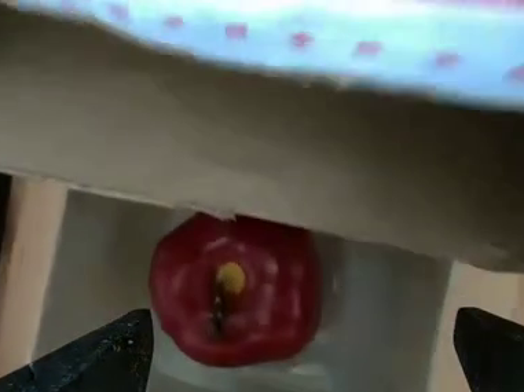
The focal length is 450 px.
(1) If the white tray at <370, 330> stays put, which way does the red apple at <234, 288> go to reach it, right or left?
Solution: right
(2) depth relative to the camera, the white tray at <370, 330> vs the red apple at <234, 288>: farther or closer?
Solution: farther
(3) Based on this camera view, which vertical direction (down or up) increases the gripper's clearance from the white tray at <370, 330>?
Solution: up
